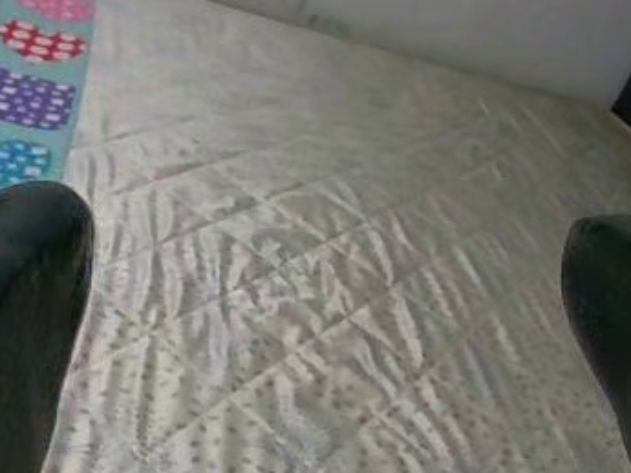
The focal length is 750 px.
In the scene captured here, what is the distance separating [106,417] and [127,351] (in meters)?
0.070

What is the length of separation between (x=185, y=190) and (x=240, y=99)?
11.43 inches

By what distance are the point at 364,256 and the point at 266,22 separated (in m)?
0.706

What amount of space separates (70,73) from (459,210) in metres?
0.553

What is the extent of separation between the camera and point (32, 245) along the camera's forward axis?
0.260 ft

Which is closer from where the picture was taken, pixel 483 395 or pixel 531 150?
pixel 483 395

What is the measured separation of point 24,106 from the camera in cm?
84.8

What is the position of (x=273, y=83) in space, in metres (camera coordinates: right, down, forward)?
(-0.067, -0.244, 1.174)

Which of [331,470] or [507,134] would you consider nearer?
[331,470]

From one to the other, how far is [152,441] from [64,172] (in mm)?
344

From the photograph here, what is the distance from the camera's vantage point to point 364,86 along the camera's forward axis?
1.304m

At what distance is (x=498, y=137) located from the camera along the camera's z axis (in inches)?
52.44

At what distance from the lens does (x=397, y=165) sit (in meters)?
1.083

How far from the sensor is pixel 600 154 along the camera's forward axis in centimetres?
144.8

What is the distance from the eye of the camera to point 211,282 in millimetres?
718

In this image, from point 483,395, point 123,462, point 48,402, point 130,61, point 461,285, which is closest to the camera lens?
point 48,402

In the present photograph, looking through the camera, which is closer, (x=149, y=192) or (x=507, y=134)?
(x=149, y=192)

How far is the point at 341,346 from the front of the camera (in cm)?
71.1

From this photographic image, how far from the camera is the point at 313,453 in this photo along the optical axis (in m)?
0.595

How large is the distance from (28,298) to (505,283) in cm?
87.9

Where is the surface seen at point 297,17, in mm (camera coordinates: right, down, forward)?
(-36, -438, 1467)

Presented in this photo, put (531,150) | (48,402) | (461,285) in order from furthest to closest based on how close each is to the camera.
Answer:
1. (531,150)
2. (461,285)
3. (48,402)

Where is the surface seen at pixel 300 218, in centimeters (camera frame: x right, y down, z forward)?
(-1.7, -2.1, 87.0)
